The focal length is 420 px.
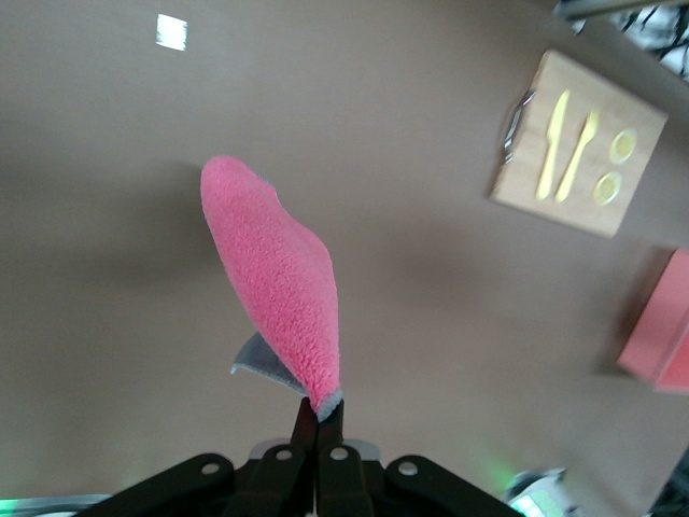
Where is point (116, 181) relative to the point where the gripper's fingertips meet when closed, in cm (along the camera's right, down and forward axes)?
(-25.9, -15.7, 31.8)

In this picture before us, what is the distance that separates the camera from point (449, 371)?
0.79 m

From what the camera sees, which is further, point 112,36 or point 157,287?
point 157,287

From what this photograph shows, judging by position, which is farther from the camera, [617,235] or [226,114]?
[617,235]

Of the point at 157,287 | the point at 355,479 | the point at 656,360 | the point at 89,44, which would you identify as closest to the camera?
the point at 355,479

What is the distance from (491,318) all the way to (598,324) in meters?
0.31

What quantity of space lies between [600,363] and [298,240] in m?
1.03

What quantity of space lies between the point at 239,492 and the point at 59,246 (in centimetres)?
50.3

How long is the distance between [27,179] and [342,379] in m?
0.51

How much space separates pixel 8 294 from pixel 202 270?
216 mm

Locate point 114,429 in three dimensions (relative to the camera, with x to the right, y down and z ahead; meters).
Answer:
(-0.329, 0.234, 0.583)

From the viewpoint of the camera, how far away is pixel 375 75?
551mm

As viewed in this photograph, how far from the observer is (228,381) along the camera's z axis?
24.62 inches

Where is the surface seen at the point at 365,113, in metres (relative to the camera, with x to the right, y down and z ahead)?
(0.024, -0.203, 0.565)

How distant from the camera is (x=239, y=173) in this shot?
0.603 ft

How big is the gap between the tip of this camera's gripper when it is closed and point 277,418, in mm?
561

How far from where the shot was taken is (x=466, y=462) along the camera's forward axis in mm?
908

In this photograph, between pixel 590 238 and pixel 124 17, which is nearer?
pixel 124 17

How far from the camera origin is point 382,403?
75.6 cm

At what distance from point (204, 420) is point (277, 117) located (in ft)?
1.49

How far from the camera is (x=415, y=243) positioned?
0.66m

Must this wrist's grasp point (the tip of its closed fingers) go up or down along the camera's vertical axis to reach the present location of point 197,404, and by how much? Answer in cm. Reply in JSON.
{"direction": "down", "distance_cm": 14.8}

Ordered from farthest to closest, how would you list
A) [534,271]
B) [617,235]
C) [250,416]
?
1. [617,235]
2. [534,271]
3. [250,416]

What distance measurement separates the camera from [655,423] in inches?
45.97

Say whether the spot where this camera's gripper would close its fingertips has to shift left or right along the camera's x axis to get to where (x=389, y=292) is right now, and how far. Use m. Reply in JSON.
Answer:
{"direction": "right", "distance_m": 0.077}

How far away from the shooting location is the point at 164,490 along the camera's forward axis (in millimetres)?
99

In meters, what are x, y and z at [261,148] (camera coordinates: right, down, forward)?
(-0.110, -0.146, 0.529)
